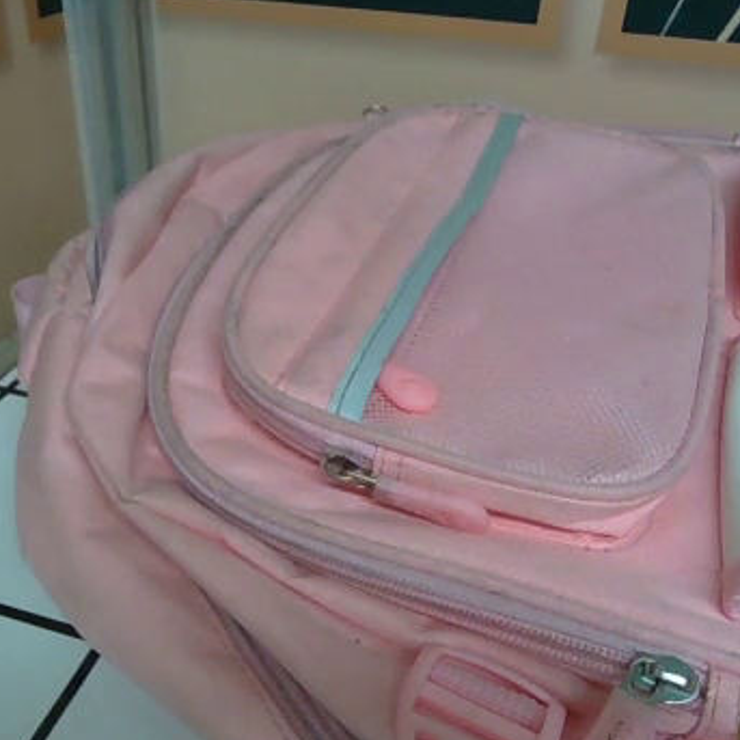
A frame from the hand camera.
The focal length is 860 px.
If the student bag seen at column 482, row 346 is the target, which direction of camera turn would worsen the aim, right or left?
Left.
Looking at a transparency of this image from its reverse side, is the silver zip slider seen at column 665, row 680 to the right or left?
Left.
